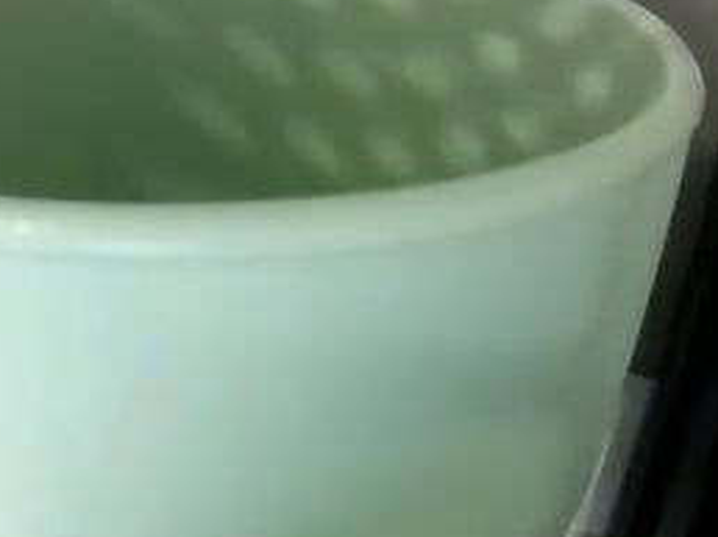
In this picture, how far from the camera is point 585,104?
Point 585,104 sits about 107 mm away.
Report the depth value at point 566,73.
The depth is 110 mm.
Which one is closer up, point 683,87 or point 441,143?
I'd say point 683,87.
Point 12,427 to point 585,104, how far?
I get 70 mm.
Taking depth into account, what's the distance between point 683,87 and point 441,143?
Around 46 mm.
